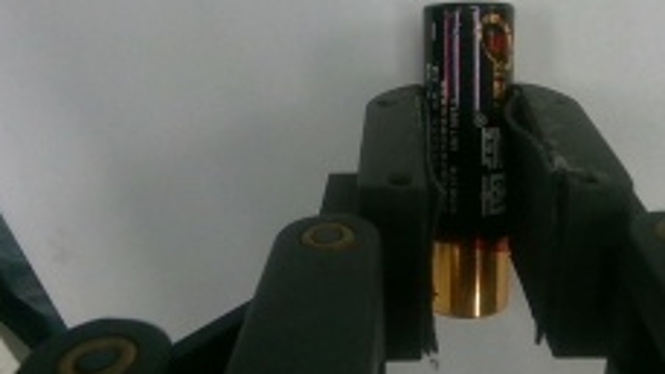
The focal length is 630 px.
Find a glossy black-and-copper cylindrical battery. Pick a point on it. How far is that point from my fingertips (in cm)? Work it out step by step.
Where the fingertips would meet: pixel (470, 190), depth ≈ 11.2 cm
Glossy black-and-copper cylindrical battery: pixel (468, 27), depth ≈ 8.5 cm
Ahead = object depth - fingertip depth = 8.5 - 11.2 = -2.7 cm
Right of the fingertips ≈ -0.2 cm
Down from the fingertips ≈ -2.4 cm
Straight-line distance = √(ahead² + right² + down²) = √((-2.7)² + (-0.2)² + (-2.4)²) = 3.6 cm
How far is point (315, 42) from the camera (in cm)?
10.9
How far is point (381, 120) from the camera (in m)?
0.089
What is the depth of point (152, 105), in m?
0.113
